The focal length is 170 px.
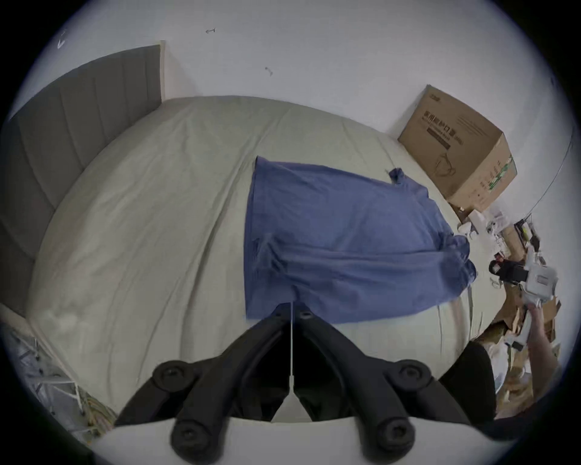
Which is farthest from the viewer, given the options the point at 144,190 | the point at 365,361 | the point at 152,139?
the point at 152,139

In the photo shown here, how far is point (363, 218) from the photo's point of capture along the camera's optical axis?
351 millimetres

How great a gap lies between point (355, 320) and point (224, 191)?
0.315 meters

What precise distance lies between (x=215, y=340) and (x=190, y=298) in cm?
6.3

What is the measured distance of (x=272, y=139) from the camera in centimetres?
45.5

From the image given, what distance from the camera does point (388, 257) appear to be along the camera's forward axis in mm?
308

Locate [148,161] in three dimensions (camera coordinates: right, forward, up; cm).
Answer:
(-35.6, 30.9, 18.0)

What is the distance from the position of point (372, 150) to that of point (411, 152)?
0.530 m

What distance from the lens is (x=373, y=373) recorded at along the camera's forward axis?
0.143ft

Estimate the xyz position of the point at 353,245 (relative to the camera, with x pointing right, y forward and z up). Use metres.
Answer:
(0.114, 0.301, -0.023)

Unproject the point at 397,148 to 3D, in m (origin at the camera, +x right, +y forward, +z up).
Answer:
(0.607, 0.779, 0.480)

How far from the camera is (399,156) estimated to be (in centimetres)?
70.3

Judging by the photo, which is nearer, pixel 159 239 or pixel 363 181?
pixel 159 239

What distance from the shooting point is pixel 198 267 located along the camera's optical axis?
21.8 cm

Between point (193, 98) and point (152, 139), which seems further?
point (193, 98)

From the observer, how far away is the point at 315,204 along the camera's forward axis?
33.7cm

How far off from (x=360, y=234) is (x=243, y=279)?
23.2 cm

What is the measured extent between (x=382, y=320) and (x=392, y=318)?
0.024m

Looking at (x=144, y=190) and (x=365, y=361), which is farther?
(x=144, y=190)

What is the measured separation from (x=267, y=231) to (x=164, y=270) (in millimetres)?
171

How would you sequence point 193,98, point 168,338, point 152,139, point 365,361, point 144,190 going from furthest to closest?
1. point 193,98
2. point 152,139
3. point 144,190
4. point 168,338
5. point 365,361

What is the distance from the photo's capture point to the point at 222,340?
175 millimetres

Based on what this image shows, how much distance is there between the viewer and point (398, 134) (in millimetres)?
929
